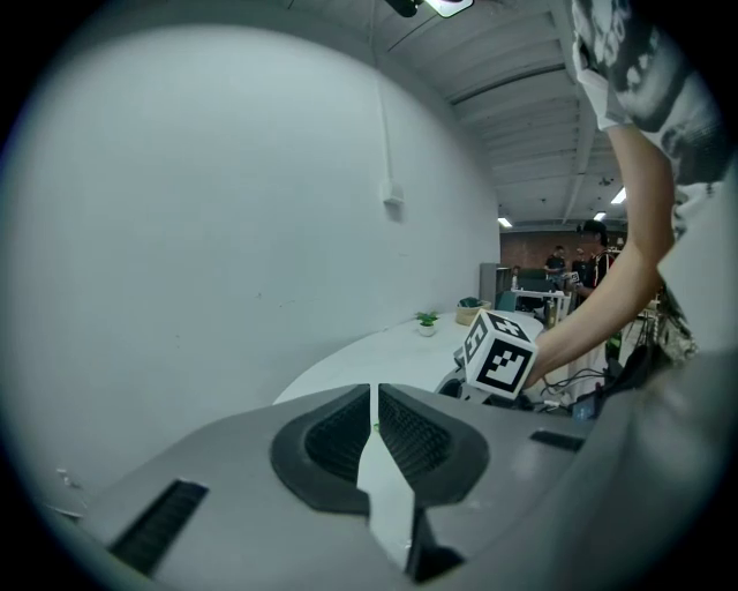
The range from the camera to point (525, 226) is 424.5 cm.
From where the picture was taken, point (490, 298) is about 136.5 cm away.
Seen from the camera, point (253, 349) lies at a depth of 44.1 cm.
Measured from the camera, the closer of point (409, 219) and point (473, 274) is point (409, 219).
